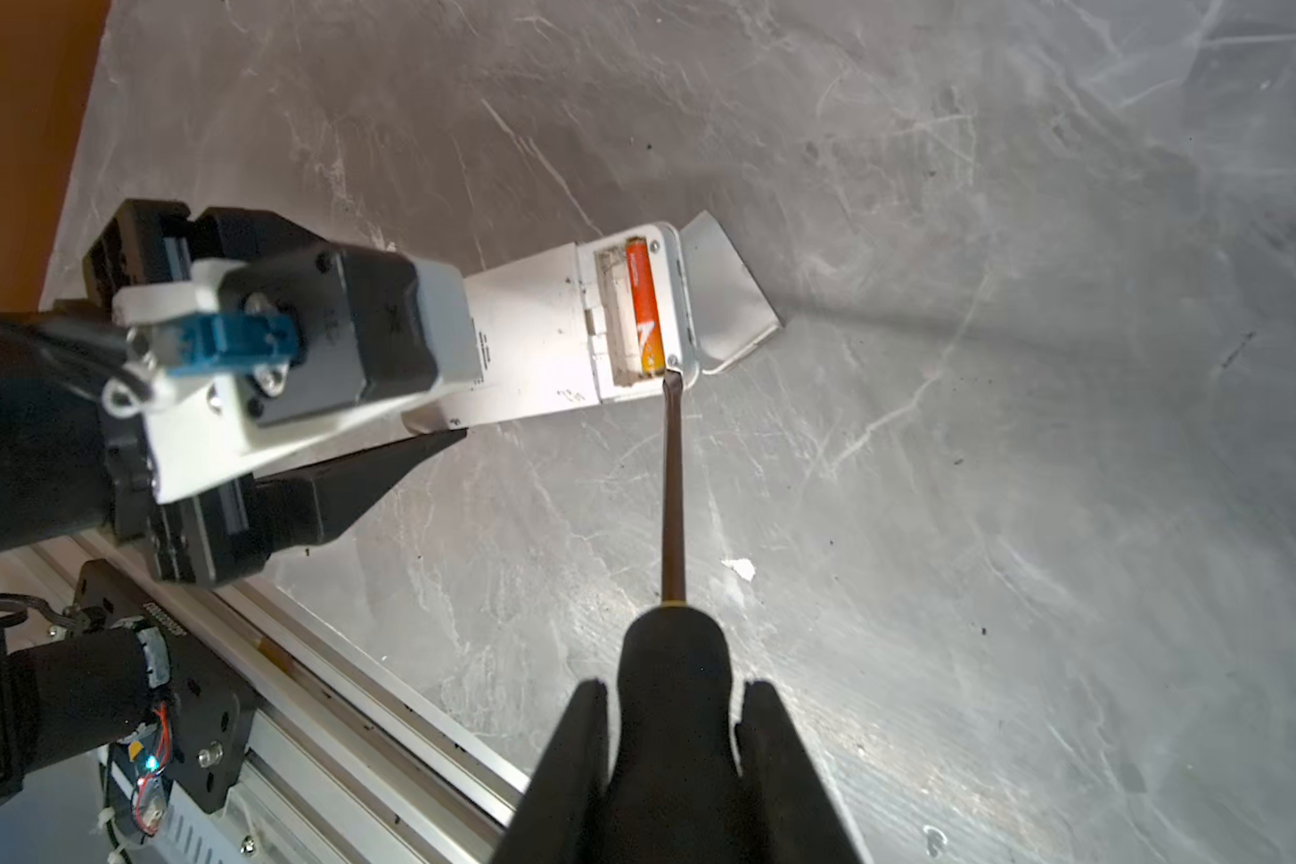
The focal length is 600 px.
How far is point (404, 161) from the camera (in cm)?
33.6
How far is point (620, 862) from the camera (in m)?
0.064
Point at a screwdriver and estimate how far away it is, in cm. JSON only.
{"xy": [673, 851], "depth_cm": 6.4}
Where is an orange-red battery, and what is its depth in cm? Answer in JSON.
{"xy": [650, 334], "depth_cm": 20.4}
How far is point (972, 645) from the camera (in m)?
0.203
